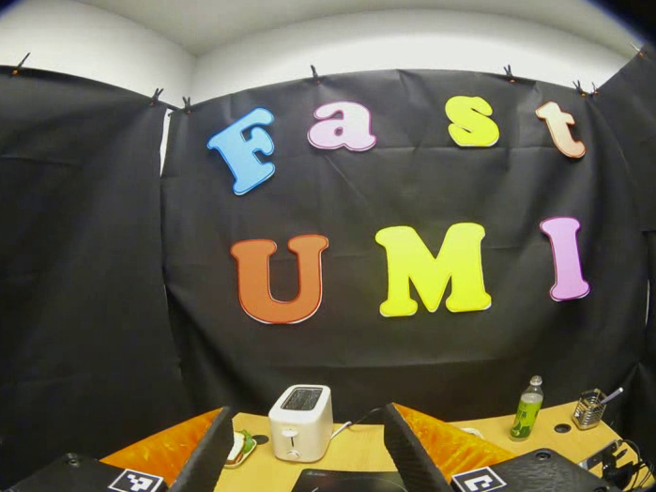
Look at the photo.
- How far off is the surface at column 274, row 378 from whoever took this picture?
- Roughly 86.3 cm.
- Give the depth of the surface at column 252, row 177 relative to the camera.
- Roughly 93.8 cm.
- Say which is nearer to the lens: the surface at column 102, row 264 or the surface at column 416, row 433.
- The surface at column 416, row 433.
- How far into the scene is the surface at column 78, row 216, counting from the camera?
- Roughly 64.2 cm.
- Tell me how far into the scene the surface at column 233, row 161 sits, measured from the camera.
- Roughly 95.4 cm.
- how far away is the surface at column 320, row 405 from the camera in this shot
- Roughly 60.1 cm.
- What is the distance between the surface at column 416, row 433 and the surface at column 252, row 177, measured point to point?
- Roughly 94.7 cm.
